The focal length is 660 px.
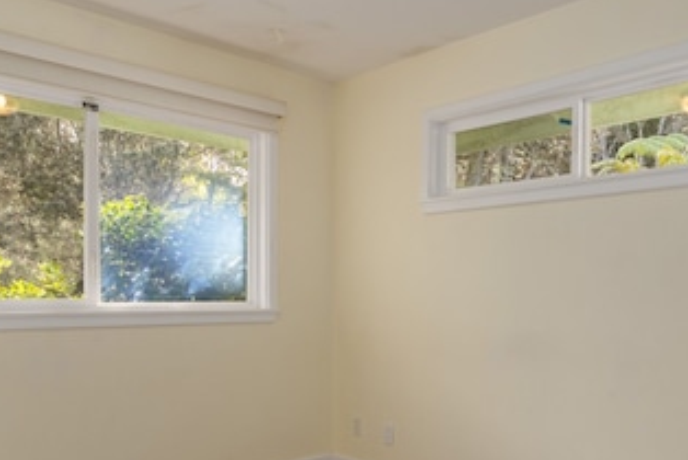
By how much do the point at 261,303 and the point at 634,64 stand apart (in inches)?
95.2

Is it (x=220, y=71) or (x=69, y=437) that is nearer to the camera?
(x=69, y=437)

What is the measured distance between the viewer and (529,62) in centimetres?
311

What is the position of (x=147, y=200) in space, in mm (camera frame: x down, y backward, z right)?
(-129, -3713, -972)

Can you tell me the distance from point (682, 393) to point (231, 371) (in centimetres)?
243

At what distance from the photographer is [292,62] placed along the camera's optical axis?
4.01 meters

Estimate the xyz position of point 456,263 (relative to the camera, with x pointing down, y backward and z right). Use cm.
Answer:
(18, -339, 60)

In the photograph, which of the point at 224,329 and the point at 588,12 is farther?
the point at 224,329

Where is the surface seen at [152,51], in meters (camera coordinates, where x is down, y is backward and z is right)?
(-0.87, -3.67, -0.91)

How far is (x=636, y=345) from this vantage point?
2.50 meters

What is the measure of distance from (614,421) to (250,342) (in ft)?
6.94

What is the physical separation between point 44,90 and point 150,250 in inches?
33.8

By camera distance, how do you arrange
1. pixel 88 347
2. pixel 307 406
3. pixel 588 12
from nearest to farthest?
pixel 588 12
pixel 88 347
pixel 307 406

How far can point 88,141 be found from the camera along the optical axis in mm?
3528

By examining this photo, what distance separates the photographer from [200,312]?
3714mm

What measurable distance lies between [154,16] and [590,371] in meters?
2.64

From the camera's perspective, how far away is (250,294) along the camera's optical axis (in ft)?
13.1

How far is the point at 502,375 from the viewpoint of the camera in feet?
10.1

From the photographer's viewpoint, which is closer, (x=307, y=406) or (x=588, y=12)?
(x=588, y=12)

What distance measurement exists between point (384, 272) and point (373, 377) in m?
0.63

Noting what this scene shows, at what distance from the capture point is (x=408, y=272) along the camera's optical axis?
369cm

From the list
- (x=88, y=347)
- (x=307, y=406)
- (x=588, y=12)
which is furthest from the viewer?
(x=307, y=406)

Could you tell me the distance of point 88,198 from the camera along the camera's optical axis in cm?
351
